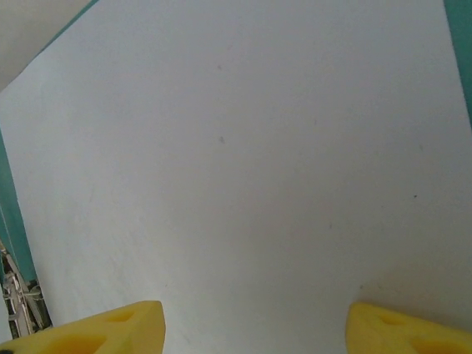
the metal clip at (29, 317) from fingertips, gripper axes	left 117 mm, down 58 mm and forward 54 mm
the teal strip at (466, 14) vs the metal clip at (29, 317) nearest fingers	the teal strip
